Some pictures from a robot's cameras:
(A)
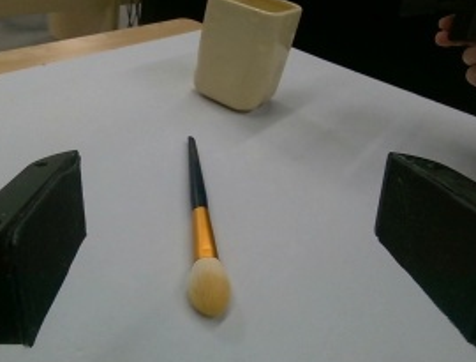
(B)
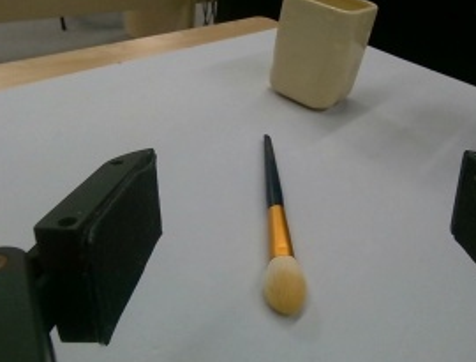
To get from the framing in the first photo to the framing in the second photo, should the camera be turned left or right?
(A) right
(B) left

B

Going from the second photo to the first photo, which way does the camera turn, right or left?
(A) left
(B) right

B

